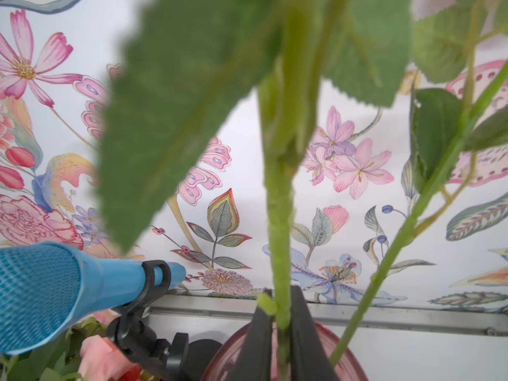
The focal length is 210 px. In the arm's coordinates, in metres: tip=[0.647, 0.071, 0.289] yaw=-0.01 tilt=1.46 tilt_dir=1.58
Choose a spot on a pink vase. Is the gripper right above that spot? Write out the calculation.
Pink vase: at (348, 369)
Where the gripper would land: (280, 304)
Gap right in the picture ≈ 0.032 m
Gap up in the picture ≈ -0.006 m
Picture right, in the arm's axes = (cos(yaw), sin(yaw)) = (cos(-0.01), sin(-0.01)) = (1.000, -0.010)
Picture up, in the arm's axes = (-sin(yaw), cos(yaw)) = (0.010, 1.000)
Move = gap right × picture right + gap up × picture up = 0.032 × (1.000, -0.010) + (-0.006) × (0.010, 1.000) = (0.032, -0.006) m
New position = tip + move = (0.647, 0.071) + (0.032, -0.006) = (0.679, 0.065) m
Distance to move = √(0.032² + (-0.006)²) = 0.033 m
Lined up (within 0.02 m)? 0.033 ≥ 0.02, so no
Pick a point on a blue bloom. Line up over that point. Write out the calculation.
Blue bloom: at (339, 273)
Where the gripper would land: (280, 304)
Gap right in the picture ≈ 0.071 m
Gap up in the picture ≈ 0.147 m
Picture right, in the arm's axes = (cos(yaw), sin(yaw)) = (cos(-0.01), sin(-0.01)) = (1.000, -0.010)
Picture up, in the arm's axes = (-sin(yaw), cos(yaw)) = (0.010, 1.000)
Move = gap right × picture right + gap up × picture up = 0.071 × (1.000, -0.010) + 0.147 × (0.010, 1.000) = (0.072, 0.146) m
New position = tip + move = (0.647, 0.071) + (0.072, 0.146) = (0.719, 0.217) m
Distance to move = √(0.072² + 0.146²) = 0.163 m
Lined up to begin with (within 0.02 m)? 0.163 ≥ 0.02, so no
